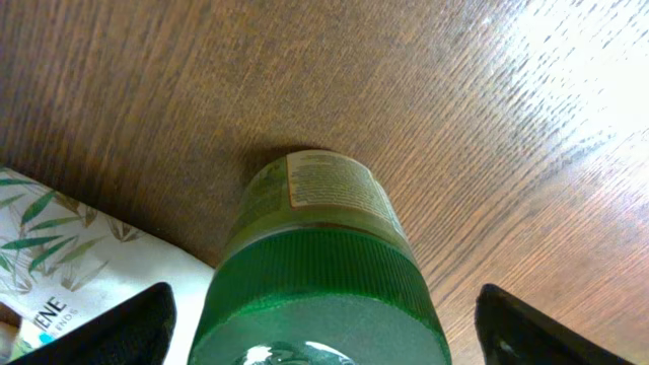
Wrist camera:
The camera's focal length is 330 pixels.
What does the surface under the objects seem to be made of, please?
Wood, or a wood-look material.
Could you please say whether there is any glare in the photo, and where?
Yes, at the upper right.
Project the fingertip-to-round jar seen at <327, 188> vector onto the approach axis: how long is it?
26 millimeters
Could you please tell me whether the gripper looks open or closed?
It looks open.
Using the camera on the wrist, should the hand be nudged up or down to point right at the round jar seen at <327, 188>?
Up
